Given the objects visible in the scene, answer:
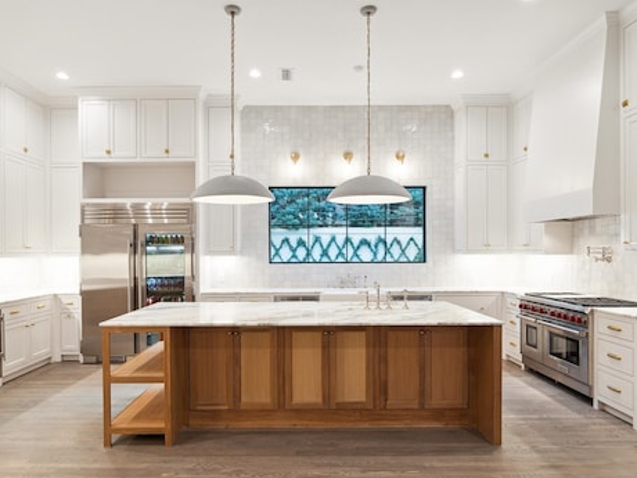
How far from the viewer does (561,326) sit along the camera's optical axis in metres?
4.85

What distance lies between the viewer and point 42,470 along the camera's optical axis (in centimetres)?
306

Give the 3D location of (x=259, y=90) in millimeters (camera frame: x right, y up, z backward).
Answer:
(-730, 1819, -6223)

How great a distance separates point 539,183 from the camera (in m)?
5.48

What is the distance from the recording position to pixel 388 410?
3830 millimetres

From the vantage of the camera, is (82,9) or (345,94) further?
(345,94)

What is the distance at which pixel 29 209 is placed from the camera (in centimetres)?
609

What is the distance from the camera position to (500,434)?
355cm

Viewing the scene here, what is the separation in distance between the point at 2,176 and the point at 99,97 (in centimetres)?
145

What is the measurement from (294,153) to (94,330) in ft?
11.2

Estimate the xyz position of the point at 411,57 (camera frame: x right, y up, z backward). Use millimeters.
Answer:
(957, 1862, -5273)

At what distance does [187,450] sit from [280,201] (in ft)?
13.3

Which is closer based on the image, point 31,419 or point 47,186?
point 31,419

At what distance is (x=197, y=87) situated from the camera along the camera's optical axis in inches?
236

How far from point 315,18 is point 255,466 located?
142 inches

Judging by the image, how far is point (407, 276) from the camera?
6912mm

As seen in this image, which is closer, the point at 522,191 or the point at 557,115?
the point at 557,115

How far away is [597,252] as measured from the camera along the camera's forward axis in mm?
5343

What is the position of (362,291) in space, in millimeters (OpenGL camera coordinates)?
(545, -667, -6287)

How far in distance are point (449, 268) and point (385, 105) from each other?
2.38 metres

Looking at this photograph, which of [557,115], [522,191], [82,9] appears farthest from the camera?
[522,191]

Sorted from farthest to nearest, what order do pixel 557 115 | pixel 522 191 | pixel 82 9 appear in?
pixel 522 191 > pixel 557 115 > pixel 82 9

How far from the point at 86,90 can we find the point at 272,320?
4.19 meters
